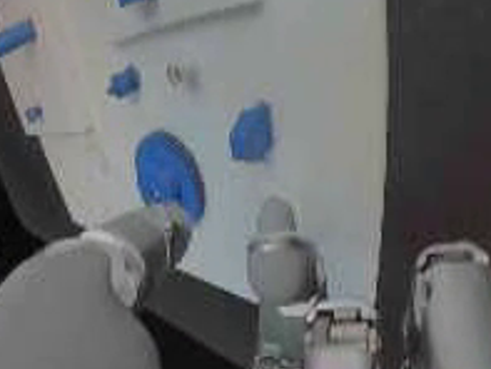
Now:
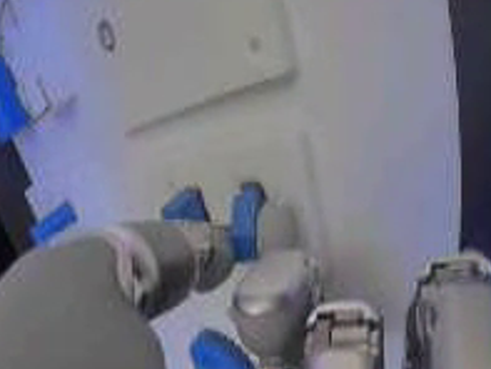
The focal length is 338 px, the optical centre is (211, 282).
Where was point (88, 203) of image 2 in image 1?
[49, 17]
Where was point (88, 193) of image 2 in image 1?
[49, 5]
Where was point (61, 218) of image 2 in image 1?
[21, 34]
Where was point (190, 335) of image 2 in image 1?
[133, 148]
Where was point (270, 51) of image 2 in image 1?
out of view
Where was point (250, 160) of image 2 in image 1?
out of view
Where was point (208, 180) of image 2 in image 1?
out of view
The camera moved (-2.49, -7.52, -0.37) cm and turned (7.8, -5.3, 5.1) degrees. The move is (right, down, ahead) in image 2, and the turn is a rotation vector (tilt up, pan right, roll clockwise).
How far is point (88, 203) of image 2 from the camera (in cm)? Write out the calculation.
Same point in image 1: (49, 17)
Lens distortion: too large to triangulate
Depth by eye ≈ 25.0 cm
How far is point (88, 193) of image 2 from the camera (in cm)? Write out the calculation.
Same point in image 1: (49, 5)
Lens distortion: too large to triangulate
Depth by eye ≈ 24.2 cm
